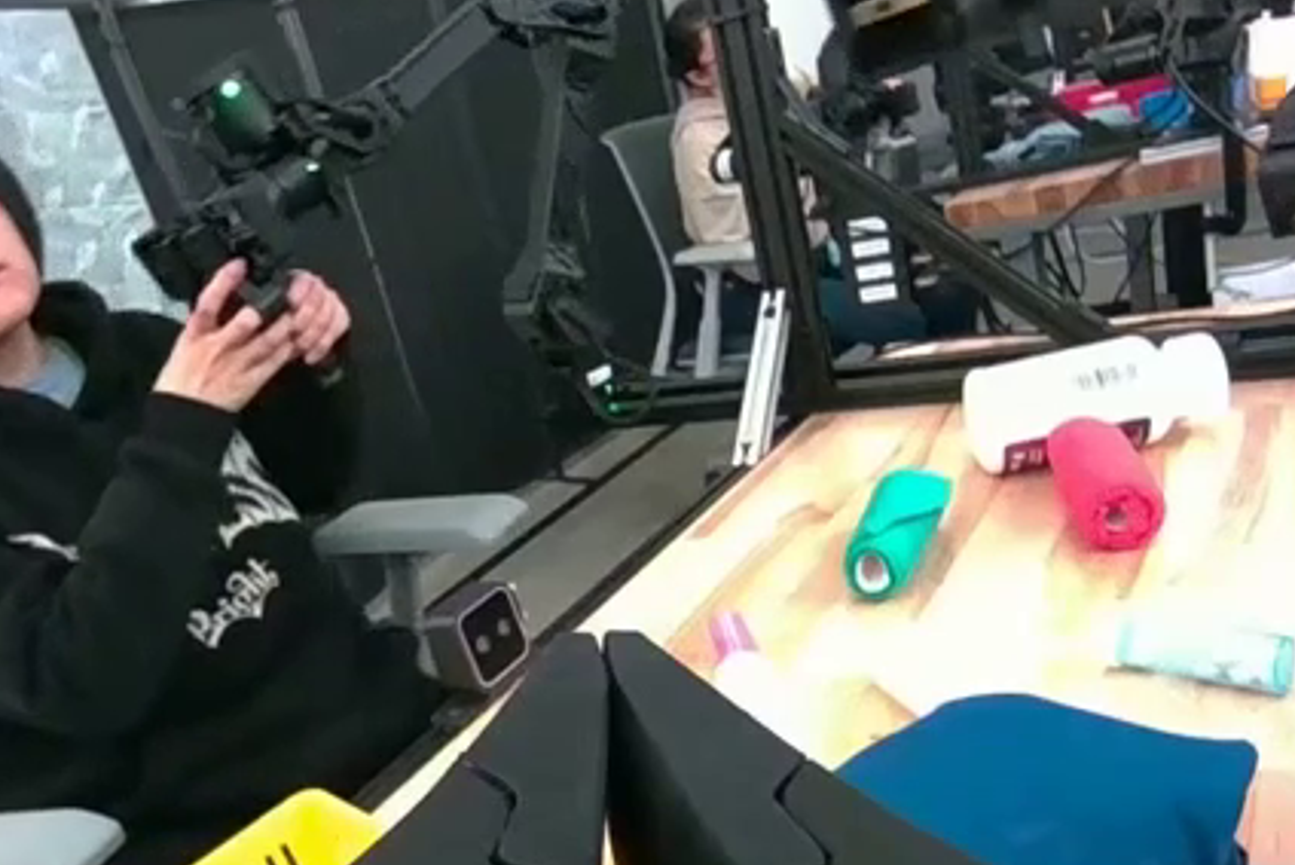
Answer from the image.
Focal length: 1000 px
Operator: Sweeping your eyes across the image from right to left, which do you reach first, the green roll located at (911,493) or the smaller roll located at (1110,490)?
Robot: the smaller roll
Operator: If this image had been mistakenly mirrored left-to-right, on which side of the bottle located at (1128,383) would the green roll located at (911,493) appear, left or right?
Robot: right
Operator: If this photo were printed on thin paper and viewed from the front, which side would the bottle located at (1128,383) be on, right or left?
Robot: right
